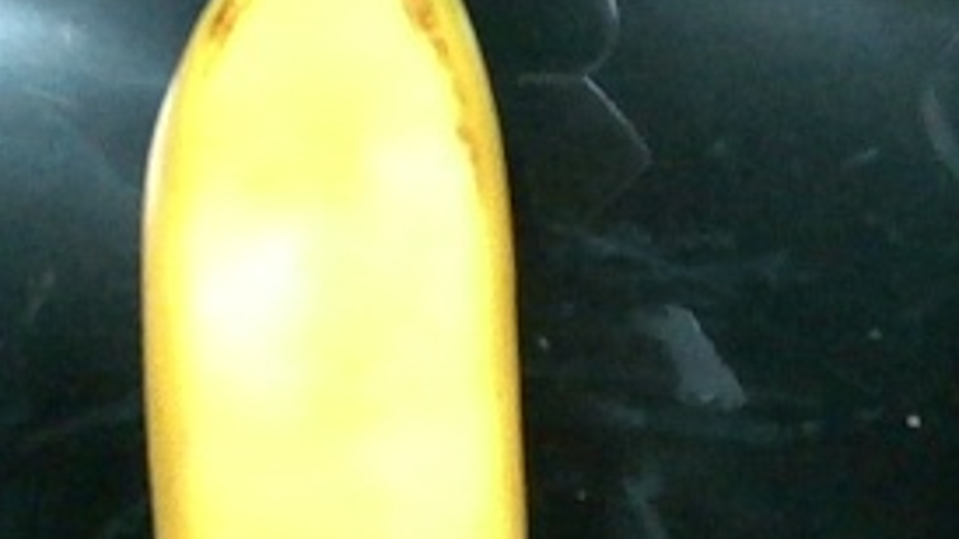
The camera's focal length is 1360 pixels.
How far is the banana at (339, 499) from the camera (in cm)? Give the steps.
True size ≈ 3.3 cm
Edge pixels: (158, 536), (519, 464)
Size in the image = sqrt((519 - 158)^2 + (536 - 464)^2) = 368 px
Depth = focal length * true size / size in the image = 1360 * 3.3 / 368 = 12.2 cm
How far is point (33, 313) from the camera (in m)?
0.152
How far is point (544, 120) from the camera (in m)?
0.149
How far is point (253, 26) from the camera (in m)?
0.117
